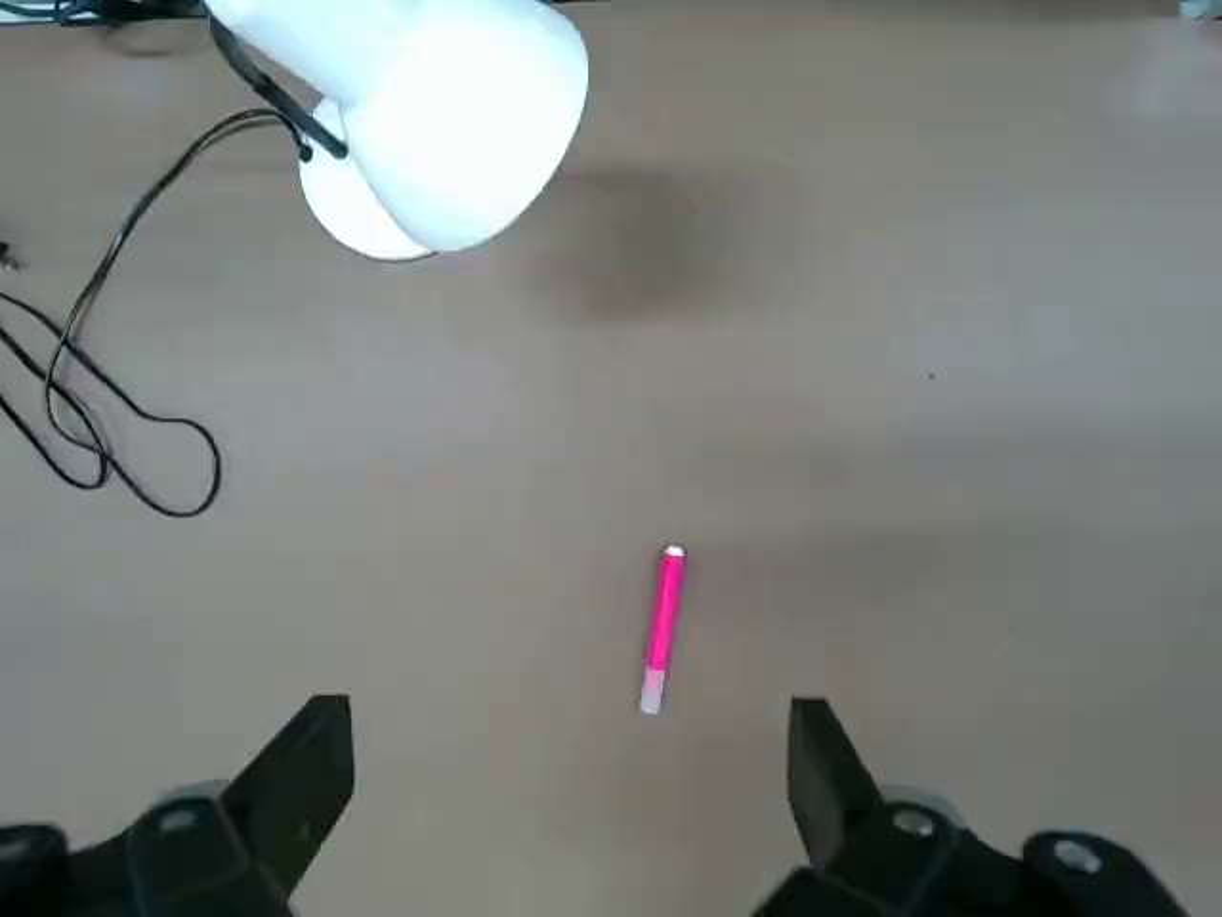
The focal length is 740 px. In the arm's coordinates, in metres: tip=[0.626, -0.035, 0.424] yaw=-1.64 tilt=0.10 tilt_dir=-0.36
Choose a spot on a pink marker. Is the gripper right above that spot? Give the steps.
Pink marker: at (663, 627)
Going straight down, the gripper lands at: (598, 516)
Error right in the image ≈ 0.050 m
Error up in the image ≈ -0.086 m
Image right, in the arm's axes = (cos(yaw), sin(yaw)) = (cos(-1.64), sin(-1.64)) = (-0.069, -0.998)
Image up, in the arm's axes = (-sin(yaw), cos(yaw)) = (0.998, -0.069)
Move = error right × image right + error up × image up = 0.050 × (-0.069, -0.998) + (-0.086) × (0.998, -0.069) = (-0.089, -0.044) m
Target = tip + move = (0.626, -0.035) + (-0.089, -0.044) = (0.537, -0.079) m
Distance to move = √((-0.089)² + (-0.044)²) = 0.099 m
Lined up (within 0.02 m)? 0.099 ≥ 0.02, so no
